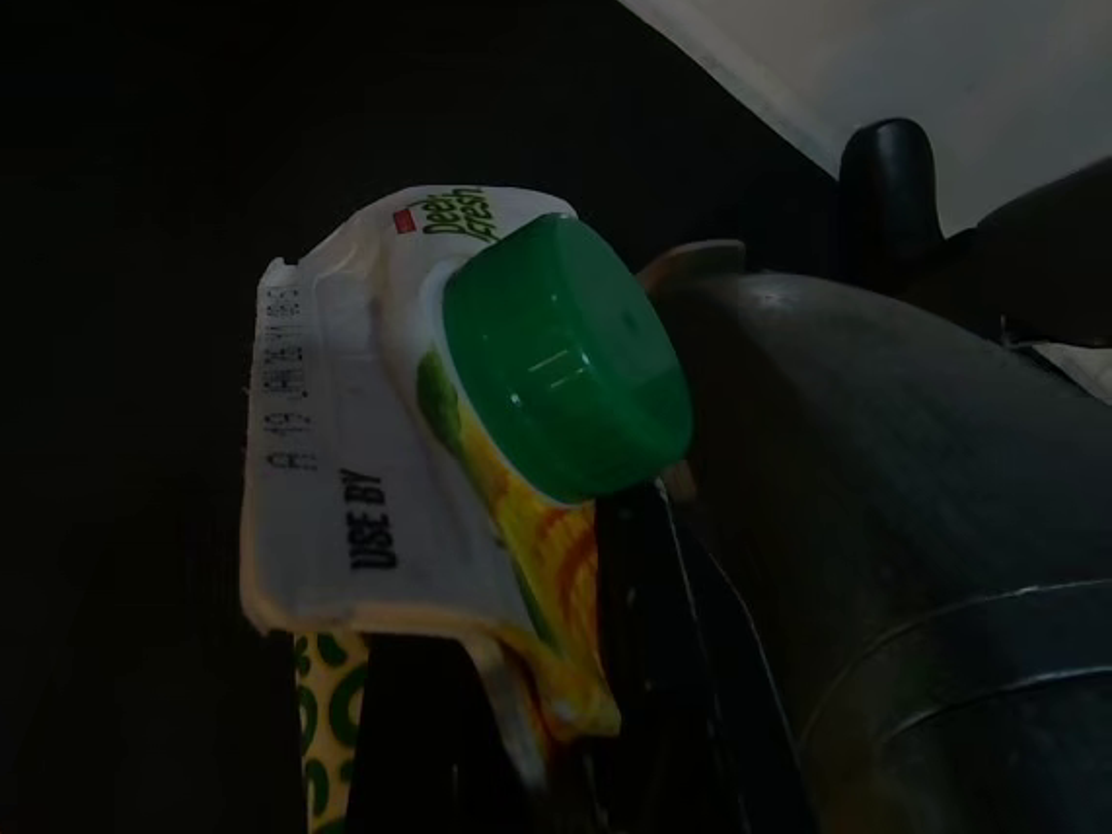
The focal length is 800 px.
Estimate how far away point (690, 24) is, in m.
0.61
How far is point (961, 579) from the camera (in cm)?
10.9
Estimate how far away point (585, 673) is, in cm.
6.6
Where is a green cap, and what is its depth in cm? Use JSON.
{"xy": [563, 357], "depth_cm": 6.7}
